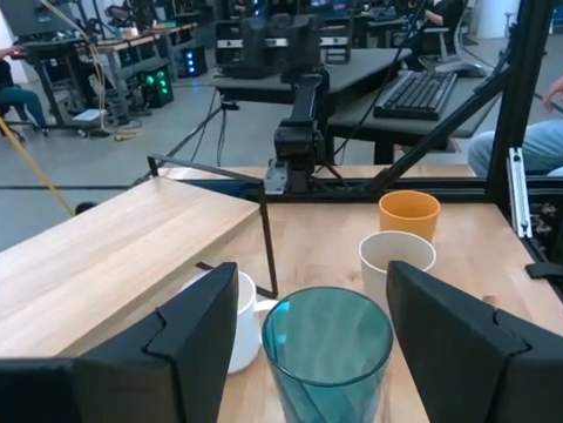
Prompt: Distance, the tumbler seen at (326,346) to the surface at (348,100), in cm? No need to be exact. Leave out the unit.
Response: 93

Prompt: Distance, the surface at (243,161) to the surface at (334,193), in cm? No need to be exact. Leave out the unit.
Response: 220

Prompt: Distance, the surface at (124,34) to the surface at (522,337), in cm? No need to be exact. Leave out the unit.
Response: 512

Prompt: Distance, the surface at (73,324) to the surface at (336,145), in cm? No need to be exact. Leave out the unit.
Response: 86

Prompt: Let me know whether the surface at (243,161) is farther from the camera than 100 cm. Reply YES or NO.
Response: YES

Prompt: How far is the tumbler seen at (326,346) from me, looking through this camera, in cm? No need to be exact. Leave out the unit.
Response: 31

